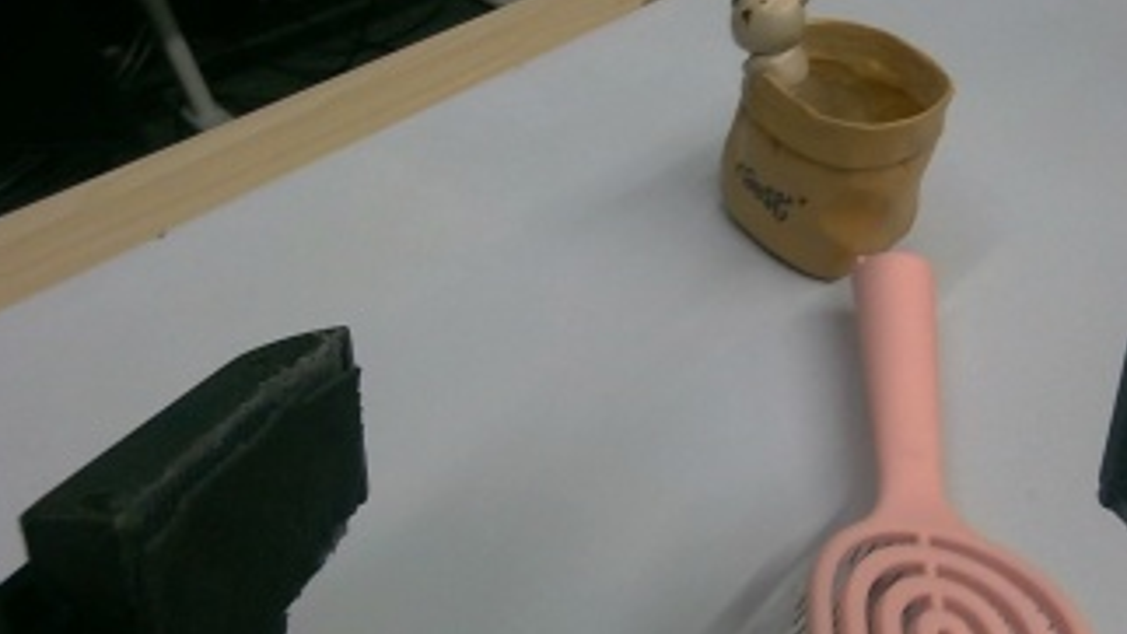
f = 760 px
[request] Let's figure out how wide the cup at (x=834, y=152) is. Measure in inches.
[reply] Approximately 2.9 in.
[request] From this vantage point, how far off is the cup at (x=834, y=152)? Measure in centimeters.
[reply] I'd estimate 27.0 cm.
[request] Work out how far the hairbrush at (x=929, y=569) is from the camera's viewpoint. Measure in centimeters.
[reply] That's 20.6 cm.
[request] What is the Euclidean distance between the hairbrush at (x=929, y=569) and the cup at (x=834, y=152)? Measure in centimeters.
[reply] Close to 14.2 cm.
